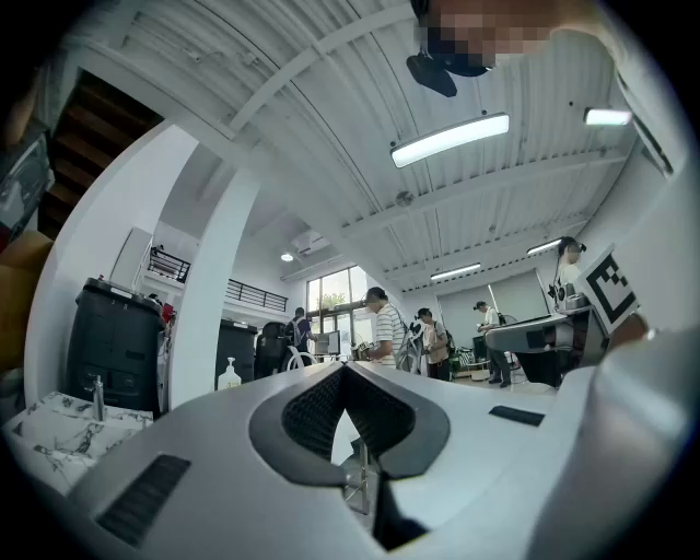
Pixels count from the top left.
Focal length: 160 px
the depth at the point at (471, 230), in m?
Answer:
2.715m.
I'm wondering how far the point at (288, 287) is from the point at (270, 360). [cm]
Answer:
736.2cm.
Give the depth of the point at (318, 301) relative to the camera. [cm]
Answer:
756.7cm.
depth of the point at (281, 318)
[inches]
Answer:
307.5in.
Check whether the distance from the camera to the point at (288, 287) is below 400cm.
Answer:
No.
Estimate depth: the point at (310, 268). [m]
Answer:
7.566m.
